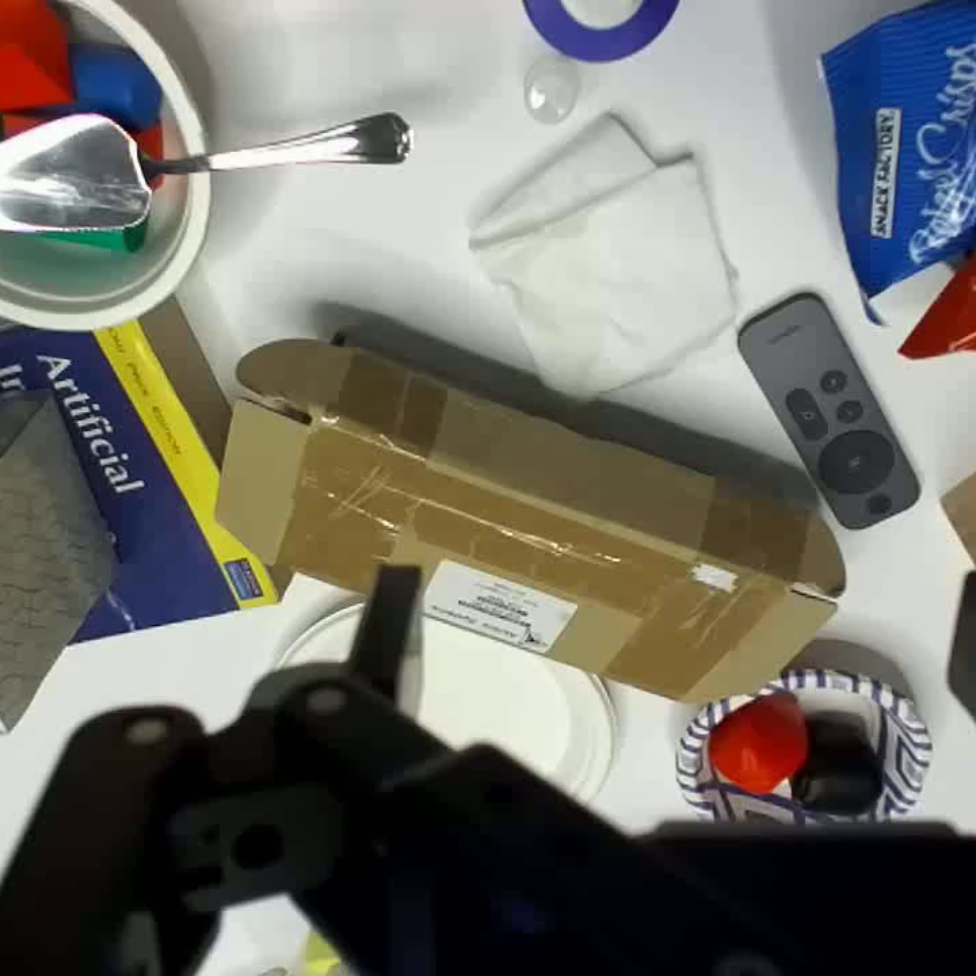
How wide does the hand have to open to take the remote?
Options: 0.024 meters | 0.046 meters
0.046 meters
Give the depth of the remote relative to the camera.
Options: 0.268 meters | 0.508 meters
0.508 meters
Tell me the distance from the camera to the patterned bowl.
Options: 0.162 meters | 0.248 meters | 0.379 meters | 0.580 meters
0.580 meters
